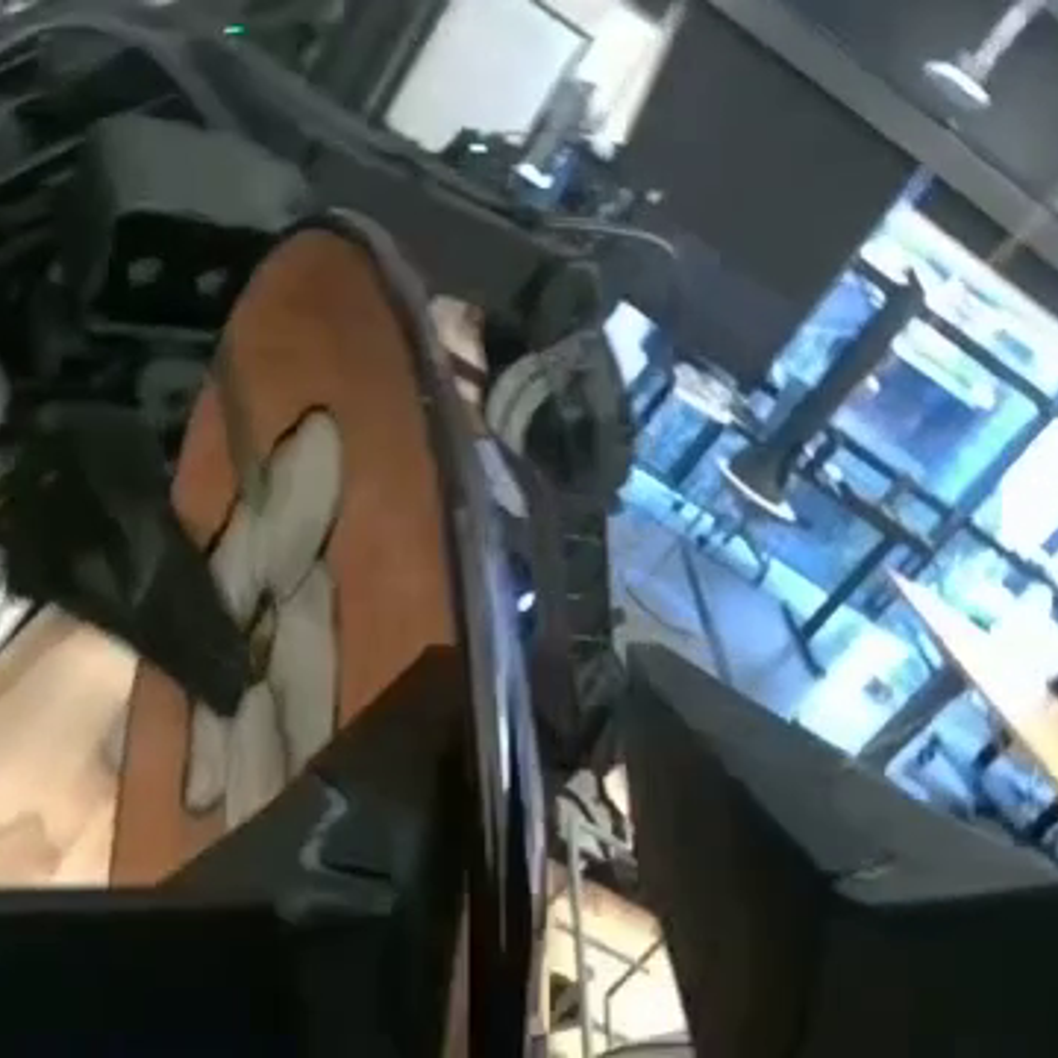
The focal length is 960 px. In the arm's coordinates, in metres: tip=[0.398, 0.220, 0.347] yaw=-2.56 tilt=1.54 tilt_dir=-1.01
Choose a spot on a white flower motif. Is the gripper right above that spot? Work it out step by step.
White flower motif: at (254, 747)
Spot straight below the gripper: below the picture
Gap right in the picture ≈ -0.019 m
Gap up in the picture ≈ 0.051 m
Picture right, in the arm's axes = (cos(yaw), sin(yaw)) = (cos(-2.56), sin(-2.56)) = (-0.836, -0.549)
Picture up, in the arm's axes = (-sin(yaw), cos(yaw)) = (0.549, -0.836)
Move = gap right × picture right + gap up × picture up = -0.019 × (-0.836, -0.549) + 0.051 × (0.549, -0.836) = (0.044, -0.032) m
Goal = tip + move = (0.398, 0.220) + (0.044, -0.032) = (0.442, 0.188) m
Distance to move = √(0.044² + (-0.032)²) = 0.054 m
Lined up (within 0.02 m)? 0.054 ≥ 0.02, so no
